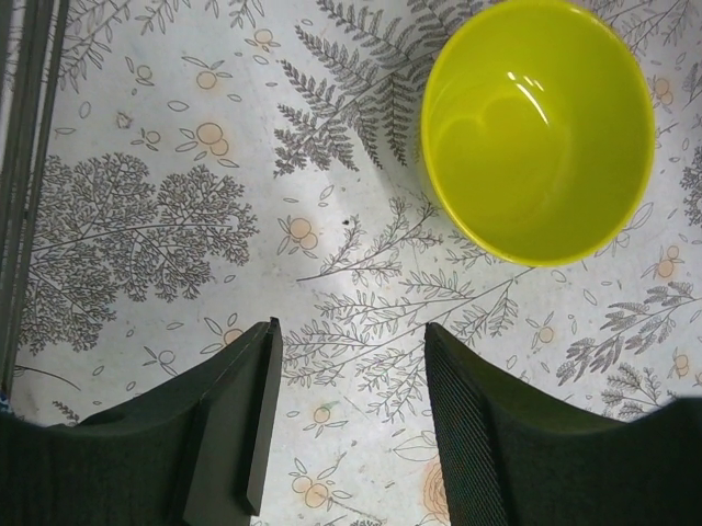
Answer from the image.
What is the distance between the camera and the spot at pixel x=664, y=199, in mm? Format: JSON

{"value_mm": 277}

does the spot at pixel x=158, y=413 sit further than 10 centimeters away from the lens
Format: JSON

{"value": false}

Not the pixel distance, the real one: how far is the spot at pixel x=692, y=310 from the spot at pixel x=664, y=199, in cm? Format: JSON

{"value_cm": 7.2}

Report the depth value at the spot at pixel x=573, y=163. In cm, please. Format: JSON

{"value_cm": 24.3}

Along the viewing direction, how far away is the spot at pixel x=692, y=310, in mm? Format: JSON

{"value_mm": 286}

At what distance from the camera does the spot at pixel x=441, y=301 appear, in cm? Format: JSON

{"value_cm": 24.8}

